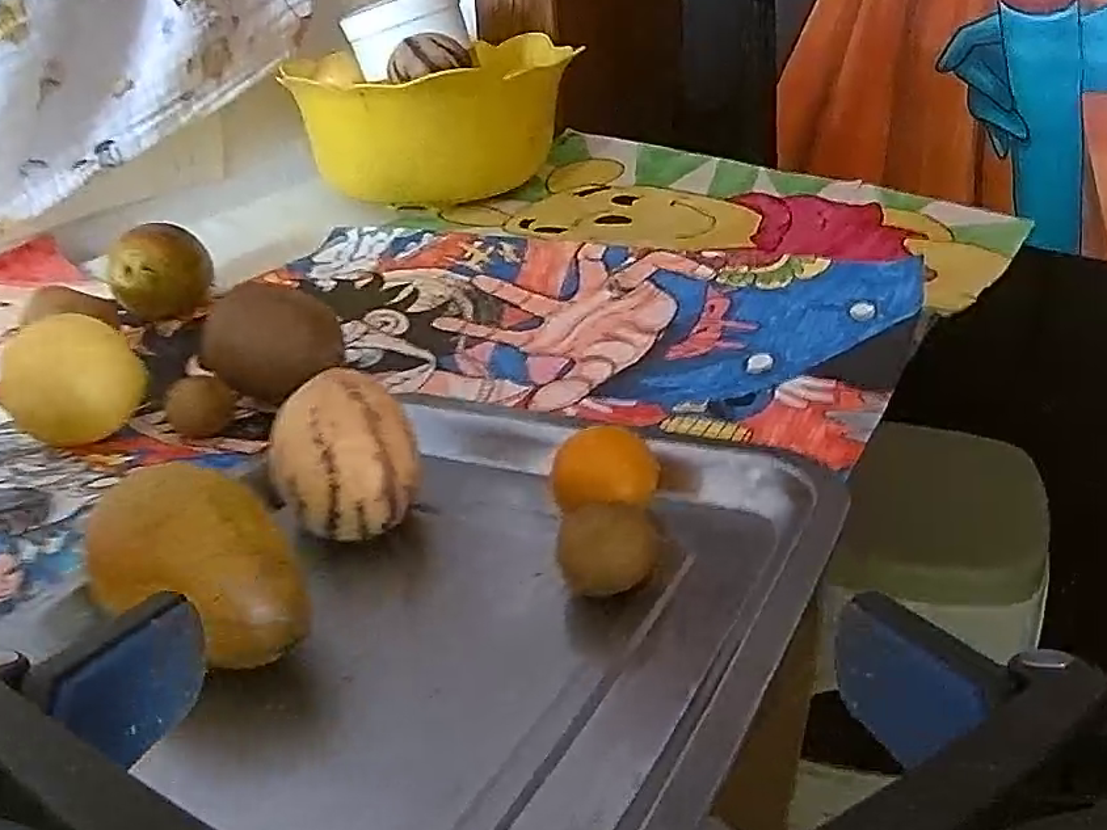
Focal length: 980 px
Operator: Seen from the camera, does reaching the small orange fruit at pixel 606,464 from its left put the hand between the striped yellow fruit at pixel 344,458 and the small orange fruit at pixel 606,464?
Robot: yes
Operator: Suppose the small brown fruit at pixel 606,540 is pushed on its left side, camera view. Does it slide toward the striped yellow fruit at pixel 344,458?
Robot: no
